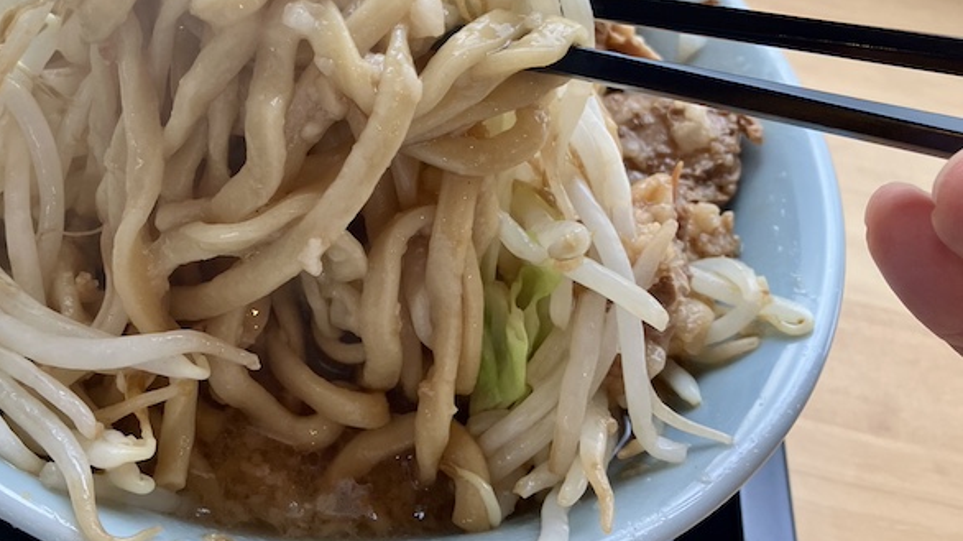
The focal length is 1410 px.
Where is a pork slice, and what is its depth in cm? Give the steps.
Position in the image: (682, 143)
Endpoints: (603, 104), (741, 168)
Apparent span = √((741 − 603)² + (168 − 104)²) = 152 px
Actual span ≈ 3.4 cm
Distance = focal length × actual span / apparent span = 1410 × 3.4 / 152 = 31.5 cm
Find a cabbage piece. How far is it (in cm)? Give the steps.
Position in the image: (511, 336)
Endpoints: (488, 408), (533, 265)
Apparent span = √((533 − 488)² + (408 − 265)²) = 150 px
Actual span ≈ 2.9 cm
Distance = focal length × actual span / apparent span = 1410 × 2.9 / 150 = 27.3 cm
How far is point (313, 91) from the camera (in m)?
0.252
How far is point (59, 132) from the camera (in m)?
0.276
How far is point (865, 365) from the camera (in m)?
0.337
